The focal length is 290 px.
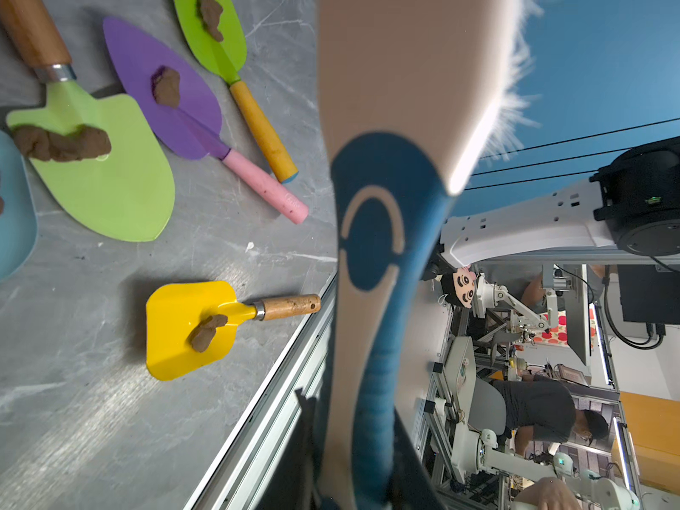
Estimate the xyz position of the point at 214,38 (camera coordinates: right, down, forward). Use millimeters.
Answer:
(-120, -195, 277)

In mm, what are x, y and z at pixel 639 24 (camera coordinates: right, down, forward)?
(473, -341, 426)

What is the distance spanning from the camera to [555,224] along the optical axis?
0.32m

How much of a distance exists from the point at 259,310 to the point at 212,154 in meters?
0.15

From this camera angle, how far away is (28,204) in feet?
0.57

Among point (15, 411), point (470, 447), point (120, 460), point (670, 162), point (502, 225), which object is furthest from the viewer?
point (470, 447)

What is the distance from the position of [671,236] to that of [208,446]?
1.541ft

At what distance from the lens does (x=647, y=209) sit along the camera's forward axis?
0.26 meters

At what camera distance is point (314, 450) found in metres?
0.07

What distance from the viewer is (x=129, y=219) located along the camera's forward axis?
22.3cm

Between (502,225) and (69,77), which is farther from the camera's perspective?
(502,225)

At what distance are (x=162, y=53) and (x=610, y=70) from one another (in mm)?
675

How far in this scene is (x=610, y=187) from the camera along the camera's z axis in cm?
29.3

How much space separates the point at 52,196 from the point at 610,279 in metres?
1.09

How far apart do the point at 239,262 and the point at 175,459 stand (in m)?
0.17

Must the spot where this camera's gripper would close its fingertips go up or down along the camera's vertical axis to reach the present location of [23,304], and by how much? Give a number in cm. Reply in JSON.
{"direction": "up", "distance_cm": 2.1}

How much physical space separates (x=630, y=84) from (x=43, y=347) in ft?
2.69

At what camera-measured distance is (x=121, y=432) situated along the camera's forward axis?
0.22 meters

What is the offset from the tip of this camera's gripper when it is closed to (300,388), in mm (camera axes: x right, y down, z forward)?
(-55, 114, 284)

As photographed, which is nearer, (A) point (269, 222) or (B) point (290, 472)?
(B) point (290, 472)

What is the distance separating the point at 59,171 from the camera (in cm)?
19.2

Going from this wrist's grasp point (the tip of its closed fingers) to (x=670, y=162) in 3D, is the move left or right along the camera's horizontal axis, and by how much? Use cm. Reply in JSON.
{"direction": "right", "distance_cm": 31.2}

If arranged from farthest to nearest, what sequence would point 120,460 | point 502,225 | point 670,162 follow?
point 502,225, point 670,162, point 120,460

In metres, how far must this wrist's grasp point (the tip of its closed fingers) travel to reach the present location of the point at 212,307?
0.22

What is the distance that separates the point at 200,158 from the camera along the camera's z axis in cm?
26.9

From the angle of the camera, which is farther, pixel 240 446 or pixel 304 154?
pixel 304 154

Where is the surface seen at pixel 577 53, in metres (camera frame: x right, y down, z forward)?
(0.419, -0.332, 0.481)
